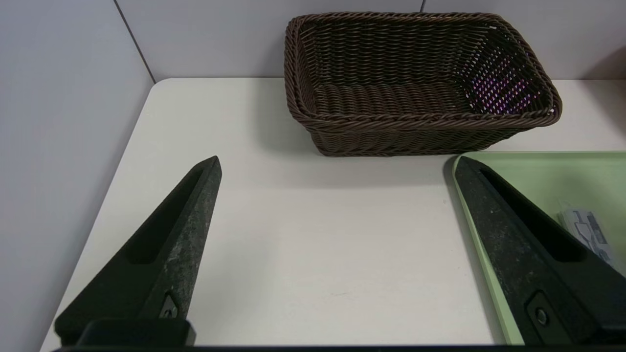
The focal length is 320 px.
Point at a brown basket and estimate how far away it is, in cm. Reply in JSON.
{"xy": [412, 83], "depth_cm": 48.3}
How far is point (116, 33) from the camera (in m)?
0.41
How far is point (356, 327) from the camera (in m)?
0.30
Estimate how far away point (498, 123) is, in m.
0.32
